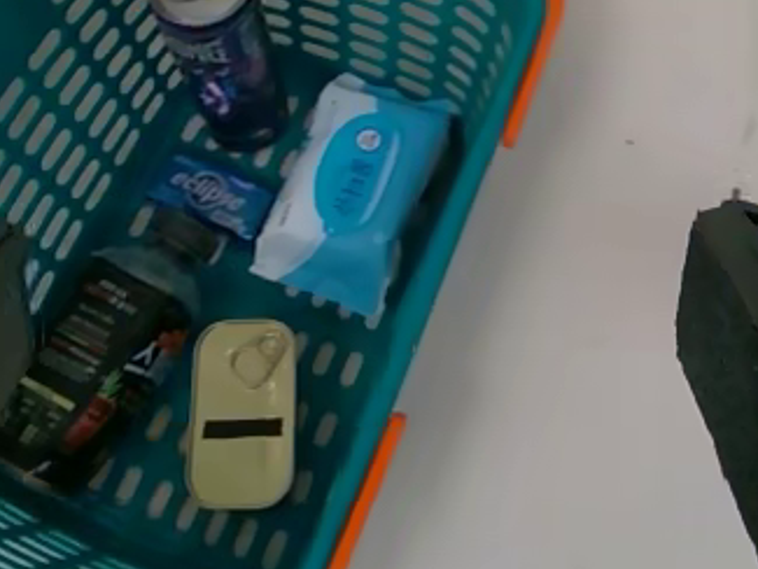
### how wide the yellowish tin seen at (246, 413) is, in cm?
5.6 centimeters

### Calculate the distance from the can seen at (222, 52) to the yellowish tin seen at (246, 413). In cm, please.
19.6 centimeters

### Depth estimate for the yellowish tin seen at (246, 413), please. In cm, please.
49.1 centimeters

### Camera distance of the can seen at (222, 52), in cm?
49.1 centimeters

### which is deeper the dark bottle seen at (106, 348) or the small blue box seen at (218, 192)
the small blue box

